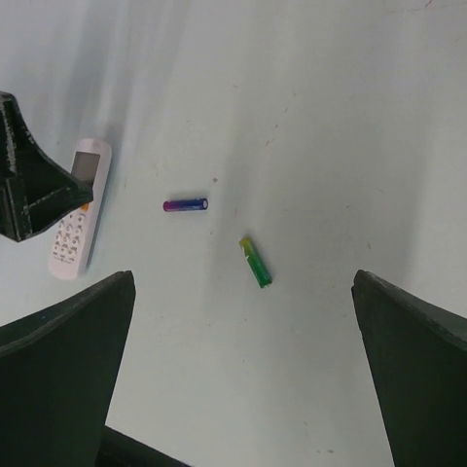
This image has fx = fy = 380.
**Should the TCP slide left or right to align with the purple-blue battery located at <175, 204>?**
Easy: left.

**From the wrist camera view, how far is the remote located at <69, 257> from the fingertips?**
The gap is 29.1 centimeters.

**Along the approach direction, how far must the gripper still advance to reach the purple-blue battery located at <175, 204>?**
Roughly 16.1 centimeters ahead of the tips.

